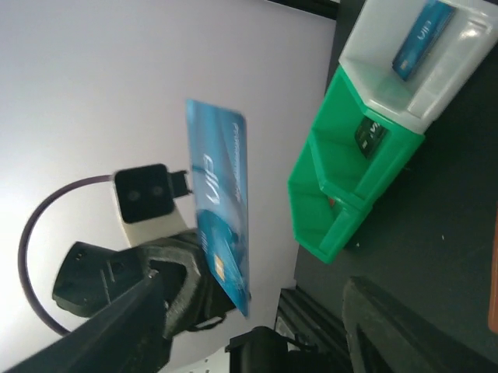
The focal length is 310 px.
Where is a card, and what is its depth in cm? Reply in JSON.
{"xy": [216, 128], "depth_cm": 11.4}
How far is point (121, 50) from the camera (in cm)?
71.8
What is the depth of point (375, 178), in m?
0.369
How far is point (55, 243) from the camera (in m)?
0.667
